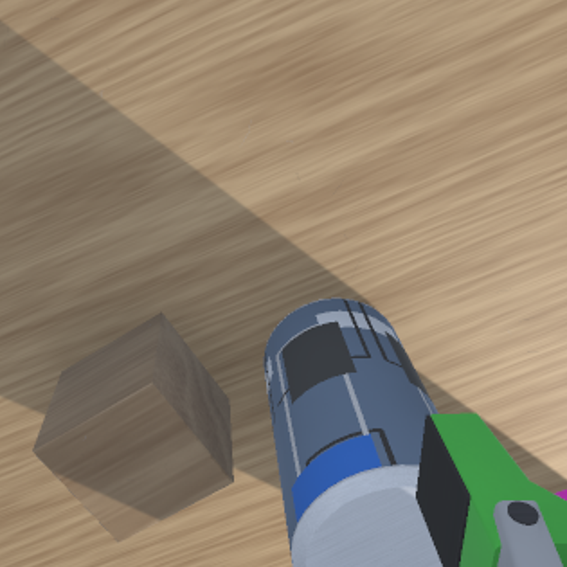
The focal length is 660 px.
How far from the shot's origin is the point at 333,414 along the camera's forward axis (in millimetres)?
237

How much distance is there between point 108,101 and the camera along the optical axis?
0.264m

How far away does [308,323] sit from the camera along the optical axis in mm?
296

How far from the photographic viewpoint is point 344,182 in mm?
291

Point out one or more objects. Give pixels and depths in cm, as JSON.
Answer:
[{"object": "cube", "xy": [139, 431], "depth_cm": 26.5}, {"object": "can", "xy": [353, 463], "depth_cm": 21.4}]

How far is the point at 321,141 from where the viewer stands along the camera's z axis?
0.282 meters

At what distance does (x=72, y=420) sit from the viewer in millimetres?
267

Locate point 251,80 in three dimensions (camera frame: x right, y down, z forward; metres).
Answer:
(-0.013, -0.084, 0.267)

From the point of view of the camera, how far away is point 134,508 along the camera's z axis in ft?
0.923

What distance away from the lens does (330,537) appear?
21.3cm
